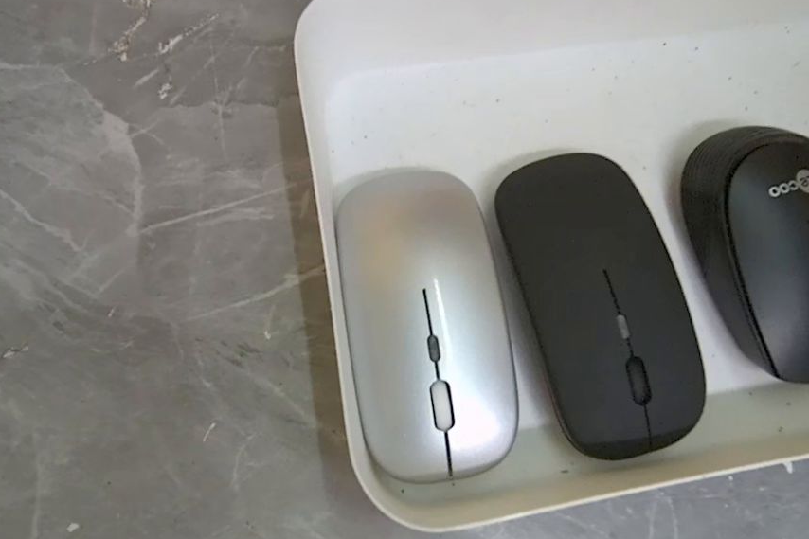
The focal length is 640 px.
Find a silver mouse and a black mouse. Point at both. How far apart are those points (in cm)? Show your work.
Silver mouse: at (419, 274), depth ≈ 22.6 cm
Black mouse: at (584, 242), depth ≈ 23.4 cm
Gap across the image ≈ 6.2 cm
Depth gap = 23.4 - 22.6 = 0.8 cm
Total distance = √(gap across the image² + depth gap²) = √(6.2² + 0.8²) = 6.3 cm
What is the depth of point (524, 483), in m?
0.232
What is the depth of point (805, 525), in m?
0.236
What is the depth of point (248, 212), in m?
0.254
